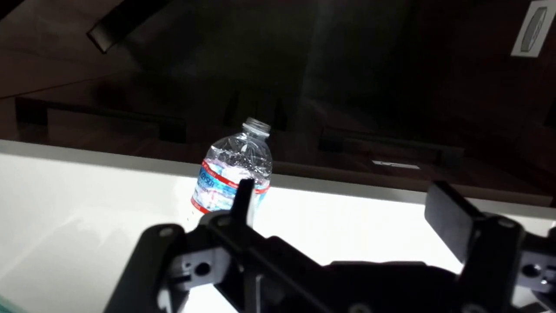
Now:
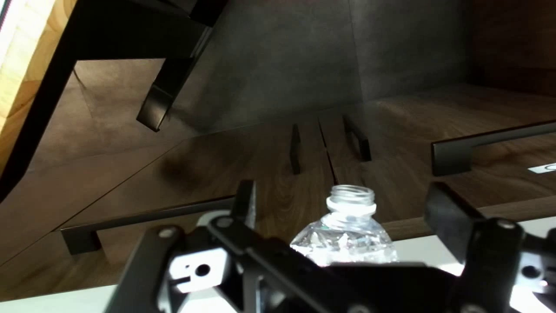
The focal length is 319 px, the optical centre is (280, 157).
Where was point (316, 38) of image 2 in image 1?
[279, 29]
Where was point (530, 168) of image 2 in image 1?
[372, 160]
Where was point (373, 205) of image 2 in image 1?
[268, 133]
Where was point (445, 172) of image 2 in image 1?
[326, 149]
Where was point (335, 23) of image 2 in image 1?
[299, 22]
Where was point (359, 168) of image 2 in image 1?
[274, 133]
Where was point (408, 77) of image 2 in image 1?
[341, 90]
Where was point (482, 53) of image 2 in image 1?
[397, 92]
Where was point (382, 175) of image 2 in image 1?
[287, 140]
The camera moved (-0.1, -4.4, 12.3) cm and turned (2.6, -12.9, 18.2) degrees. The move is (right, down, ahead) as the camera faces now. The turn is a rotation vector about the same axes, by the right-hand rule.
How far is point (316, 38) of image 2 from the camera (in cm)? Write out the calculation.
Match in image 1: (279, 29)
Lens distortion: small
Without the rotation = (279, 29) rotated by (-2.6, 12.9, -18.2) degrees = (312, 39)
Shift in x = 312 − 316 = -4 px, too small to triangulate
Estimated depth ≈ 101.0 cm
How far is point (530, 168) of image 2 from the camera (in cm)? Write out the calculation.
Match in image 1: (372, 160)
Lens distortion: small
Without the rotation = (372, 160) rotated by (-2.6, 12.9, -18.2) degrees = (454, 132)
Shift in x = 454 − 530 = -76 px
Pixels from centre = 454 − 280 = 174 px
Depth = (focal length × move right − pixels from centre × move ahead) / shift = (319 × (-0.1) − 174 × 12.3) / (-76) = (-31.9 − 2140.2) / (-76) = -2172.1 / (-76) = 28.6 cm
